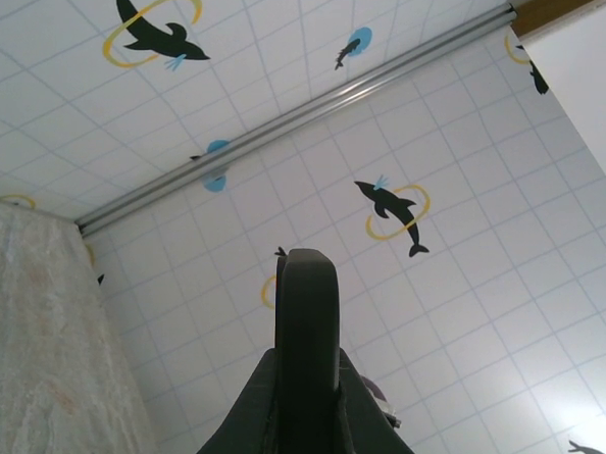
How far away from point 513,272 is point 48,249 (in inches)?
31.74

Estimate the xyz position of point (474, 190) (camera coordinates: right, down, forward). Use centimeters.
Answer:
(32.8, -7.0, 76.5)

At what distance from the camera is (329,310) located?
76 millimetres

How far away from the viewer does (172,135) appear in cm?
67.8

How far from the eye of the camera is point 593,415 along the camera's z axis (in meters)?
0.69

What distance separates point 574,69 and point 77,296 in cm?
146.4

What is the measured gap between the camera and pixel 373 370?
0.73 metres

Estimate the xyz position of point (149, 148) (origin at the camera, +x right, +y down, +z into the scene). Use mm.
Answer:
(-263, -134, 680)

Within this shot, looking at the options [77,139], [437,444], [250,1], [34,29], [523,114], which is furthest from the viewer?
[523,114]

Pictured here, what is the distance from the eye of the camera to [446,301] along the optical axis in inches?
29.07

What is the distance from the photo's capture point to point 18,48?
15.85 inches

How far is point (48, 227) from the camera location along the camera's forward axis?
0.66m

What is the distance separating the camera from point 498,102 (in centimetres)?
78.6

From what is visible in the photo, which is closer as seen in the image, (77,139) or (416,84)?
(77,139)

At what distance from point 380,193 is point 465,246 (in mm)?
188

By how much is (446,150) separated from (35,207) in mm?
756

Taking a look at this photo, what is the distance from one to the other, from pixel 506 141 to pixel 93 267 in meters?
0.86

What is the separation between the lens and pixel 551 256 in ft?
2.41

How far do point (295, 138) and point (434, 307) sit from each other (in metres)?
0.42

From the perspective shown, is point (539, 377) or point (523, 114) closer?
point (539, 377)

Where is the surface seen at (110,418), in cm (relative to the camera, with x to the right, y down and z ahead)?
(-28.6, 28.5, 58.3)

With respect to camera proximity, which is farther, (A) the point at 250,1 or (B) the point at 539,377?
(B) the point at 539,377

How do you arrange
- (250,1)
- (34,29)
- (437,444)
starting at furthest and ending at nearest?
1. (437,444)
2. (250,1)
3. (34,29)
